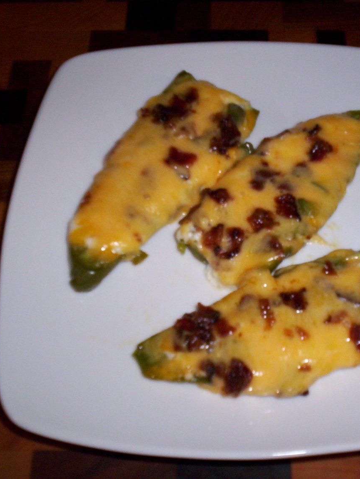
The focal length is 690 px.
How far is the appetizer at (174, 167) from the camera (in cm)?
23.5
